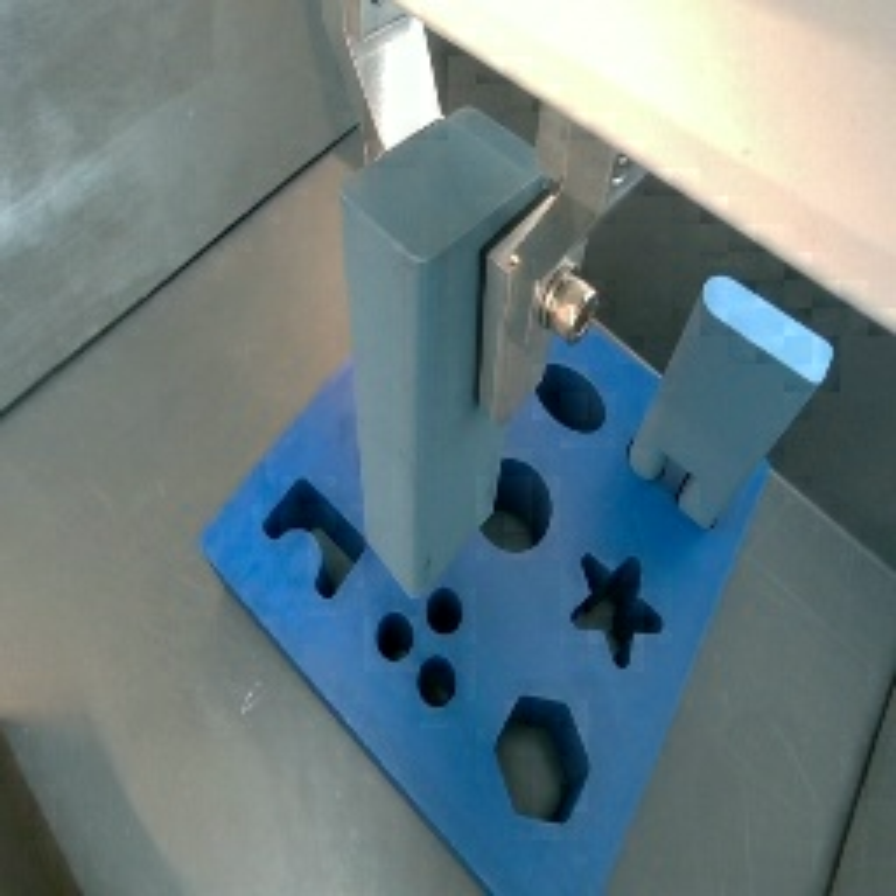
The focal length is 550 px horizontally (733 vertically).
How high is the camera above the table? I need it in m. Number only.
0.317

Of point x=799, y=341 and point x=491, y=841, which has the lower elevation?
point x=491, y=841

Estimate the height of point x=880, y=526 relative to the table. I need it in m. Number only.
0.015

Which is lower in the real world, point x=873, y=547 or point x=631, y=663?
point x=873, y=547

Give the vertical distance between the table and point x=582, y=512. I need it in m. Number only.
0.050

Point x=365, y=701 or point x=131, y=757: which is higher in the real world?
point x=365, y=701

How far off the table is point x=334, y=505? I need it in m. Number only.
0.050

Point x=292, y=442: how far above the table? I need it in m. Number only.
0.050

